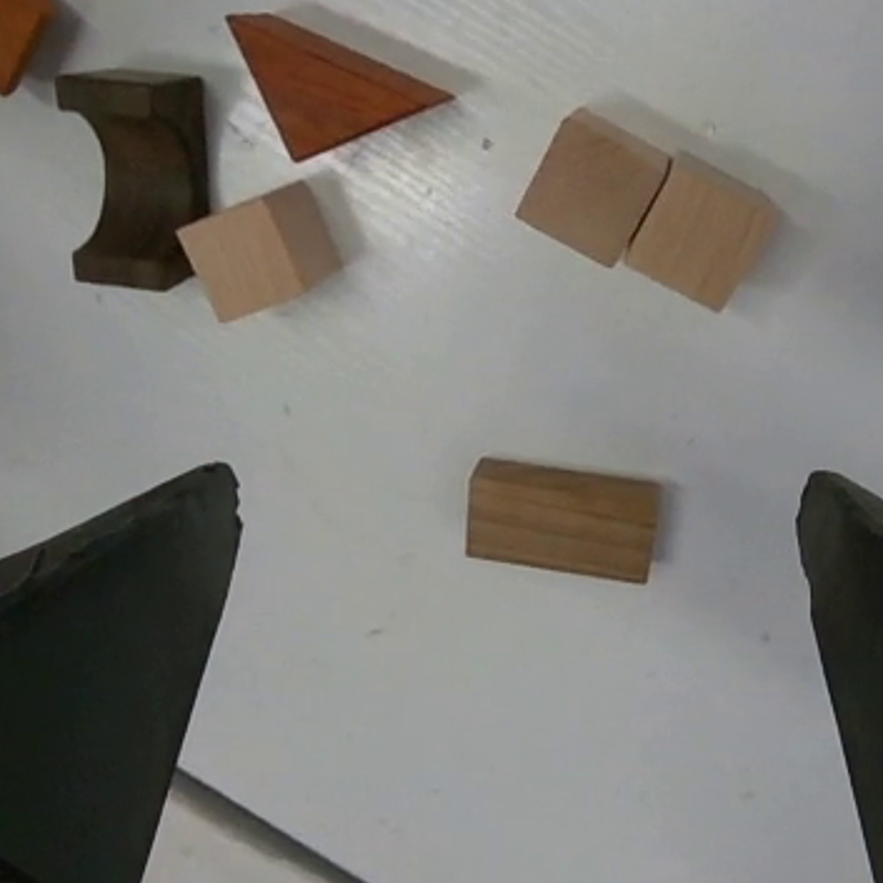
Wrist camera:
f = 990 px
[INFO] lateral move to align with the tan cube at (266, 248): Left by 8 centimeters.
[INFO] jaw tips to the tan cube at (266, 248) forward along the gripper's pointing direction: 12 centimeters.
